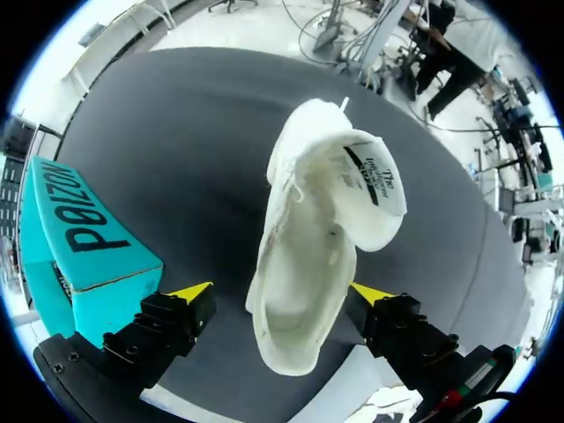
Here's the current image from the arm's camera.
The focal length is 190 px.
Operator: I'd like the distance from the camera to point 271,131.
Robot: 9.2 inches
Operator: Find the distance between point 198,108 and the camera.
Robot: 9.1 inches
Operator: Range to point 224,122?
Robot: 9.1 inches
Operator: what depth is point 426,167 at
Robot: 9.5 inches
Operator: Compute the depth of point 193,94 in camera coordinates.
Robot: 9.2 inches
